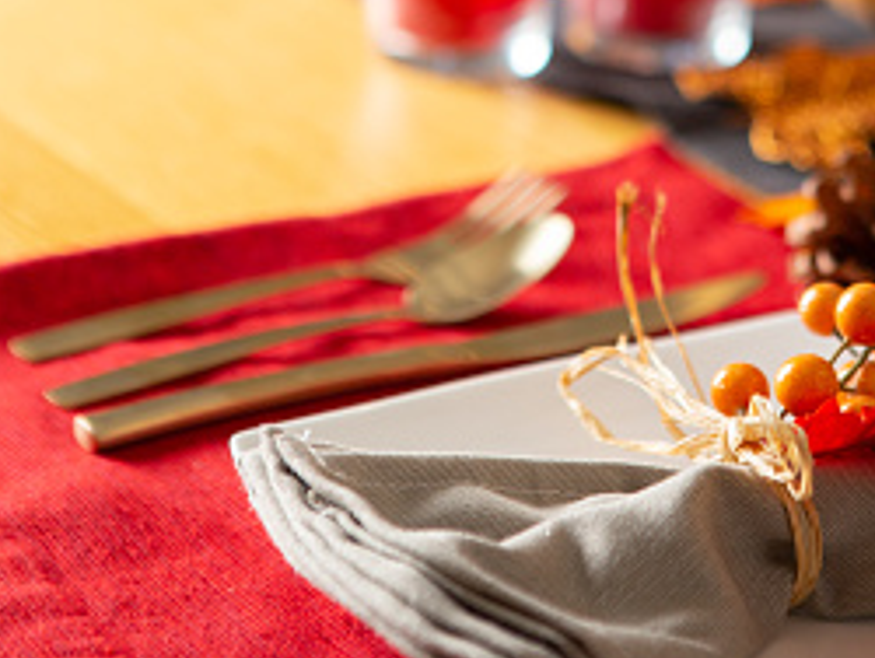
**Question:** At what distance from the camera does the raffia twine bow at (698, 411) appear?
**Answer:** ~92.1 cm

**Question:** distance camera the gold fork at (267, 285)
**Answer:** ~107.5 cm

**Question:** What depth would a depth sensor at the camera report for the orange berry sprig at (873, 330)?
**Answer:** ~91.5 cm

